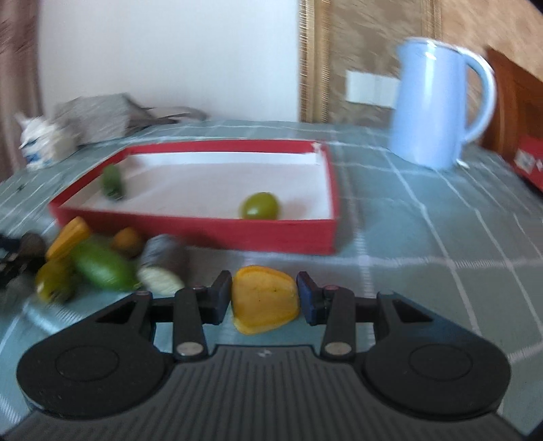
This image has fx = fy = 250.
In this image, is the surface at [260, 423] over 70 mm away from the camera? no
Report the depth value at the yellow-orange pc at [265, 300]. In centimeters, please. 11.9
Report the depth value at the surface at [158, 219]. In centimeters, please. 19.4
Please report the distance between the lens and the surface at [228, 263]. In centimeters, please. 19.6
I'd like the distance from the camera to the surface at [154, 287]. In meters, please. 0.156
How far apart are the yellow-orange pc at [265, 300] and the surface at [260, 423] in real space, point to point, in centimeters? 8.5
